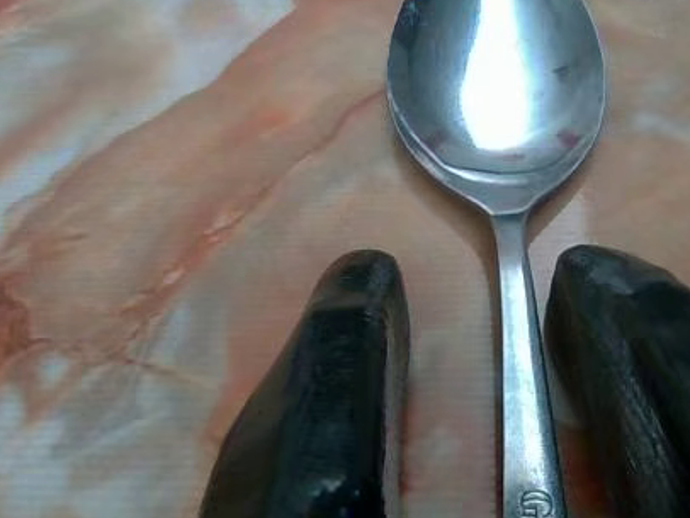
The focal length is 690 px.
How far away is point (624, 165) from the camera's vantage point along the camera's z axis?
118 mm

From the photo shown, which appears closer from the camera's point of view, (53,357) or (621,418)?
(621,418)

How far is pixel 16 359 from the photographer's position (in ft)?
0.377

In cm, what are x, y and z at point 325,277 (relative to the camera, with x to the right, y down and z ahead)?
(-0.3, 0.3, 10.5)

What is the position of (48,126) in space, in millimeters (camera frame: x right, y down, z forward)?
(-62, -28, 149)

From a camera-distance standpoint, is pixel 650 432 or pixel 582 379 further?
pixel 582 379

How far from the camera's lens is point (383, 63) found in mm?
142

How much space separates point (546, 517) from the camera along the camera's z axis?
3.33 inches

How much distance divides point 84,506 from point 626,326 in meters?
0.075

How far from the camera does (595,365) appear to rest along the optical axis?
82 millimetres

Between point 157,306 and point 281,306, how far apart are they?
0.069 ft

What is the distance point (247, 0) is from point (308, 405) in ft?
0.410

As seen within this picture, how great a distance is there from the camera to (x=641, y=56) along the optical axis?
13.3 centimetres

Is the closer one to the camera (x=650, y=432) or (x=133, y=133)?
(x=650, y=432)

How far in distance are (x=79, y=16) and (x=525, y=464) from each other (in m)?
0.149

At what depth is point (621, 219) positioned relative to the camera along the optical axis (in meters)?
0.111

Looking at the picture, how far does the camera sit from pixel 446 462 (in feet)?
0.299
